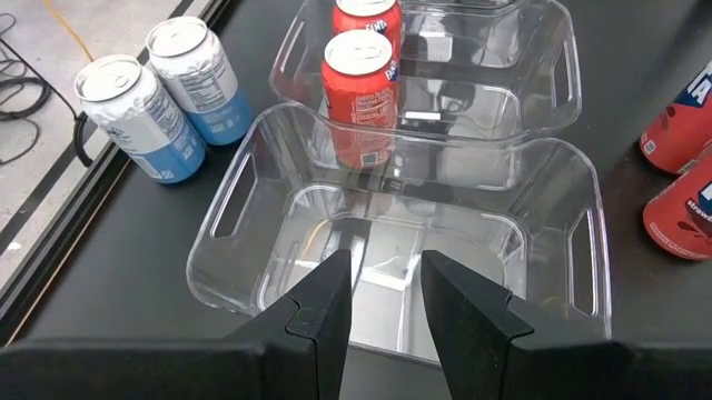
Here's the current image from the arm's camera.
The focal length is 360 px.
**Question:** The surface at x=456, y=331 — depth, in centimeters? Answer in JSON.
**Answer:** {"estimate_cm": 7.8}

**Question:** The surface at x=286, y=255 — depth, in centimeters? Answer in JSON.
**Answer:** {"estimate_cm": 34.4}

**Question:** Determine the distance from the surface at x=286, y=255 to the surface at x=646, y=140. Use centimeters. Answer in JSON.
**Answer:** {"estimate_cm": 37.8}

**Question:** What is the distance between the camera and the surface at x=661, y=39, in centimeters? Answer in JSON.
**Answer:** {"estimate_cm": 45.6}

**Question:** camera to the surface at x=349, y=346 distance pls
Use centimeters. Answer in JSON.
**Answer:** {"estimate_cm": 30.2}

